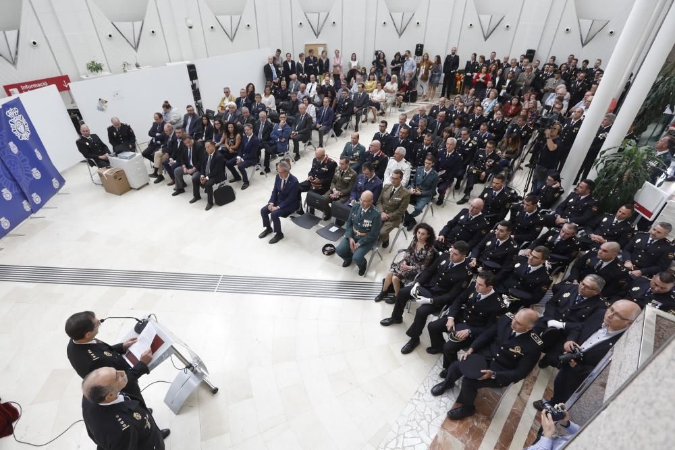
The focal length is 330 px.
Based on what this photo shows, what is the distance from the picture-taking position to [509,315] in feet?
10.7

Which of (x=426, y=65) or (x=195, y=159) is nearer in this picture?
(x=195, y=159)

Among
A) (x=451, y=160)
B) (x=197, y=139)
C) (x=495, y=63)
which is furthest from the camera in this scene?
(x=495, y=63)

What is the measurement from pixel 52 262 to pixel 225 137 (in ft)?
13.3

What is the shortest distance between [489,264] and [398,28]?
1312cm

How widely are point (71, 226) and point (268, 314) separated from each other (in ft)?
14.7

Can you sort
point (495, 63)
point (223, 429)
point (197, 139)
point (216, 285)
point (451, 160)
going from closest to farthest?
point (223, 429), point (216, 285), point (451, 160), point (197, 139), point (495, 63)

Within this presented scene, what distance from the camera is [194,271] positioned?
5.14 metres

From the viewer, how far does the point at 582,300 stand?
3.48m

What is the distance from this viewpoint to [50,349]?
4.01 metres

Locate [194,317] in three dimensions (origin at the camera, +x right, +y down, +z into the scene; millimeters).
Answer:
(-1883, 1214, 4379)

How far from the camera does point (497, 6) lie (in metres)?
12.6

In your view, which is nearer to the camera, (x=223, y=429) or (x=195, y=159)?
(x=223, y=429)

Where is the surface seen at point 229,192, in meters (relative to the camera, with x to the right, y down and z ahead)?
(-2.22, -0.66, 6.83)

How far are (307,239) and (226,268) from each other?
4.77 feet

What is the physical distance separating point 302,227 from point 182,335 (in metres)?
2.38

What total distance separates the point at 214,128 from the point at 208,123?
181mm

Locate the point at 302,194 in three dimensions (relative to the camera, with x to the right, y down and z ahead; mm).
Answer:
(-753, -645, 7086)

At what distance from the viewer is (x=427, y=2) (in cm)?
1328

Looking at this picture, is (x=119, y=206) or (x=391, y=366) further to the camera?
(x=119, y=206)

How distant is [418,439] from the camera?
312 centimetres

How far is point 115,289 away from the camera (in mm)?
4797

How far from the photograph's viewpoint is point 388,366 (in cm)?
379
